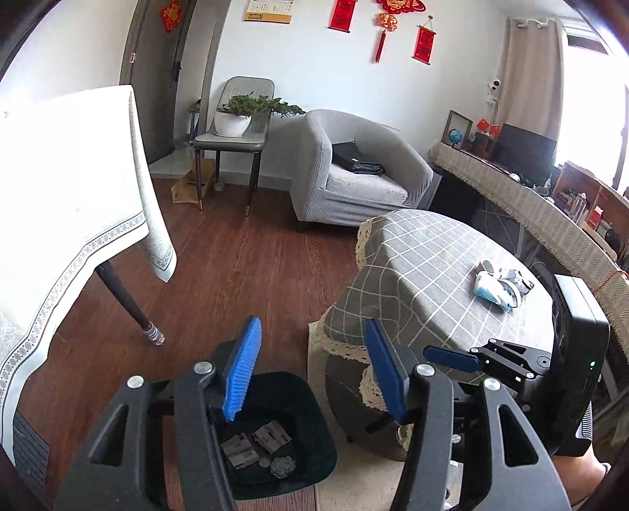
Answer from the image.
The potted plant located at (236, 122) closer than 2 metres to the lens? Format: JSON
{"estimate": true}
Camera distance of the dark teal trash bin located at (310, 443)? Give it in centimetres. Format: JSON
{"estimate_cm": 40.1}
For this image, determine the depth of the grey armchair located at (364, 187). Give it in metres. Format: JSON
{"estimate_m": 1.148}
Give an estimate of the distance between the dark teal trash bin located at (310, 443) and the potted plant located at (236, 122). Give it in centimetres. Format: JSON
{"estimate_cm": 143.7}
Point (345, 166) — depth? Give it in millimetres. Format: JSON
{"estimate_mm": 1290}
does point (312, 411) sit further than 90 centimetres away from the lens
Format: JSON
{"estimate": false}
